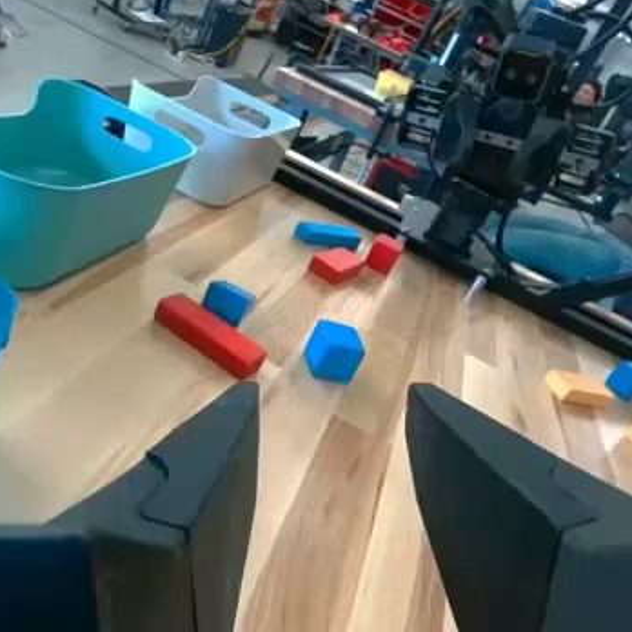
[request] Using screen coordinates where y increases downward, is the dy needed to move a cursor from the small blue cube @ column 335, row 351 to the blue block @ column 331, row 235 positive or negative?
A: positive B: negative
[reply] B
[request] Using screen coordinates where y increases downward, is the dy needed to move a cursor from the orange rectangular block @ column 578, row 389 to the blue block @ column 331, row 235 positive or negative?
A: positive B: negative
[reply] B
[request] To make the small blue cube @ column 335, row 351 bump the red bar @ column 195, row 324 by a sideways shove, should the shove go leftward or rightward, as the camera sees it?
A: rightward B: leftward
[reply] B
[request] Suppose the image were accidentally flipped horizontally. Would the orange rectangular block @ column 578, row 389 then show up to the left or right of the red bar?
A: left B: right
[reply] A
[request] Cutting a taut straight cable from the camera to each object, which object, the red bar or the blue block @ column 331, row 235, gets the shorter cable?
A: the red bar B: the blue block
[reply] A
[request] To centre the orange rectangular block @ column 578, row 389 by extending the frame, which side should I extend, right or left?
A: left B: right
[reply] B
